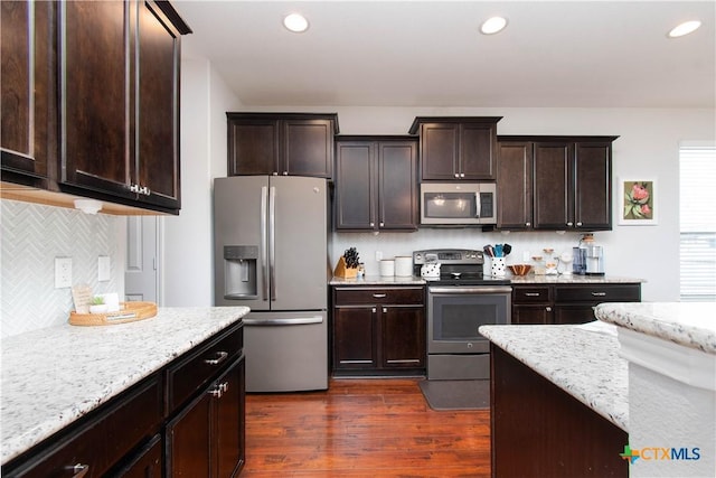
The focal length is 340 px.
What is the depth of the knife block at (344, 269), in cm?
337.9
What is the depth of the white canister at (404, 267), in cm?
354.5
